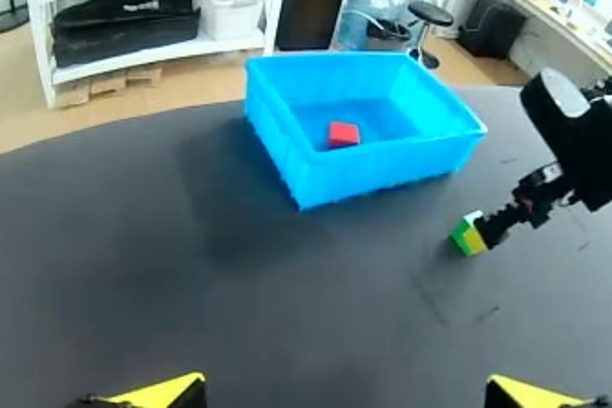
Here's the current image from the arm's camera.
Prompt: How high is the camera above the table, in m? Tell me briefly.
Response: The camera is 0.268 meters above the table.

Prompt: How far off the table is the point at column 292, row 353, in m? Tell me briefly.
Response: The point at column 292, row 353 is 0.000 meters above the table.

